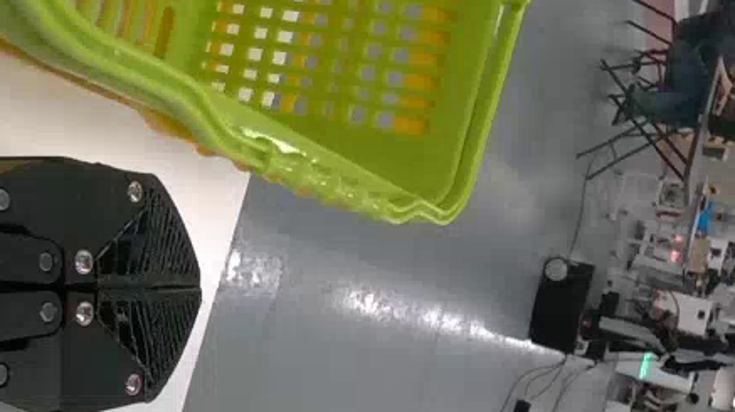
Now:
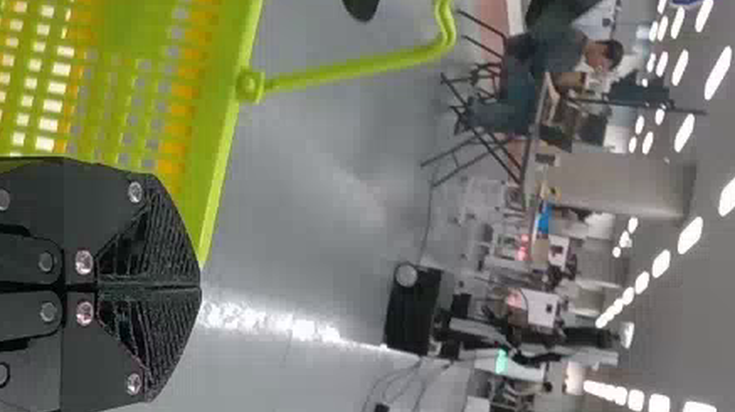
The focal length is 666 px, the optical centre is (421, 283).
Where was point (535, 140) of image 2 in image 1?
[703, 131]
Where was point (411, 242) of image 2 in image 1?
[564, 236]
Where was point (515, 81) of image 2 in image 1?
[683, 68]
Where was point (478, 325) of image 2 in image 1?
[630, 325]
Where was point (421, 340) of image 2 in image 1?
[568, 338]
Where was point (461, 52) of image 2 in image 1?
[623, 38]
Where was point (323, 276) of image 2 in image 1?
[475, 266]
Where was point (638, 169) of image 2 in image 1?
out of view
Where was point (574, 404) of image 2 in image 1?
out of view
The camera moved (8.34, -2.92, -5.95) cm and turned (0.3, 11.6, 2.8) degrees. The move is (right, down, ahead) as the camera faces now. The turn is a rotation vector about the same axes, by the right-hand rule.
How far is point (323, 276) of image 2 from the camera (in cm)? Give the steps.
Match in image 1: (475, 266)
Lens distortion: small
With the camera's turn undone = (475, 266) rotated by (-0.3, -11.6, -2.8) degrees = (339, 270)
Disparity in x = 339 - 323 = 16 px
Pixels from centre = 339 - 421 = -82 px
Depth = (focal length × move right - pixels from centre × move ahead) / disparity = (666 × 8.34 - (-82) × (-5.95)) / 16 = (5554.44 - 487.9) / 16 = 5066.54 / 16 = 316.7 cm
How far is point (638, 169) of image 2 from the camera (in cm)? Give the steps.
Match in image 1: out of view, so can't triangulate
Depth ≈ 888.2 cm
